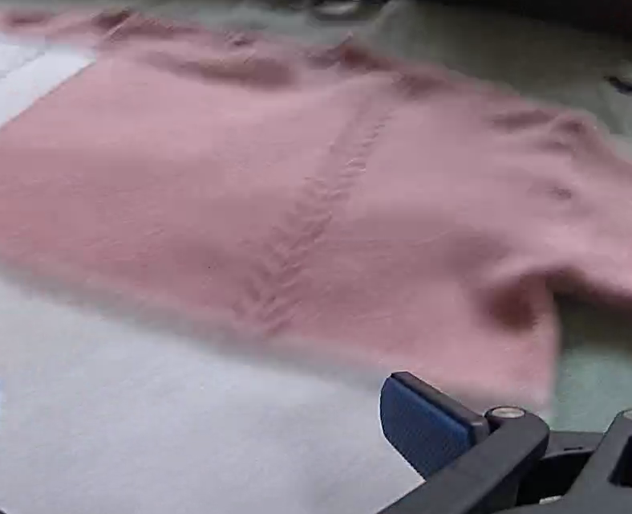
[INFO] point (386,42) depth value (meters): 0.458
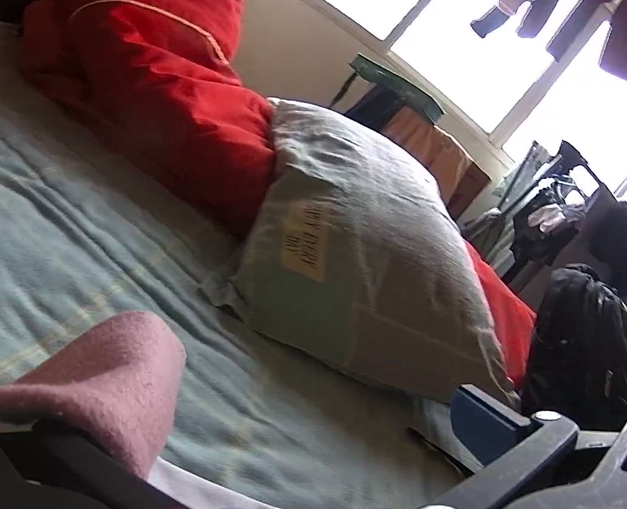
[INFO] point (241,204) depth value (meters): 0.617
